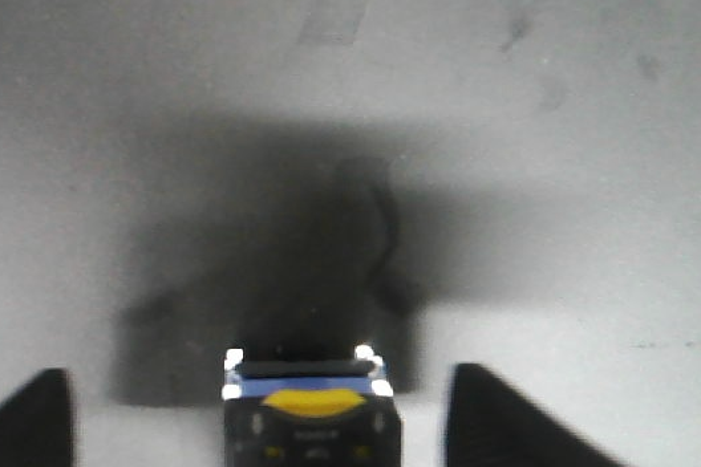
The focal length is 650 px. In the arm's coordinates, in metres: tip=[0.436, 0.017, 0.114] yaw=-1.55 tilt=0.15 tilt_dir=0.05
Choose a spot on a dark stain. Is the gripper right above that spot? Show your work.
Dark stain: pixel (648, 64)
Where the gripper would land: (262, 411)
Gap right in the image ≈ 0.072 m
Gap up in the image ≈ 0.064 m
Image right, in the arm's axes = (cos(yaw), sin(yaw)) = (cos(-1.55), sin(-1.55)) = (0.021, -1.000)
Image up, in the arm's axes = (-sin(yaw), cos(yaw)) = (1.000, 0.021)
Move = gap right × image right + gap up × image up = 0.072 × (0.021, -1.000) + 0.064 × (1.000, 0.021) = (0.066, -0.071) m
Goal = tip + move = (0.436, 0.017) + (0.066, -0.071) = (0.502, -0.054) m
Length of the move = √(0.066² + (-0.071)²) = 0.097 m
Lined up (within 0.02 m)? 0.097 ≥ 0.02, so no
